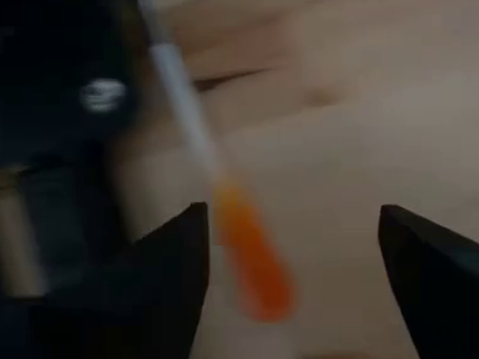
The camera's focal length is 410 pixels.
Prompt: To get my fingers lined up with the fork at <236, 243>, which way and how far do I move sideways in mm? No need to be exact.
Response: left by 21

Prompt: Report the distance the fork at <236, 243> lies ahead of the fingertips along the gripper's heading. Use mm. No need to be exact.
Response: 32

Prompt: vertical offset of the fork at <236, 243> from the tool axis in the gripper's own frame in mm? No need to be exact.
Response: down by 26

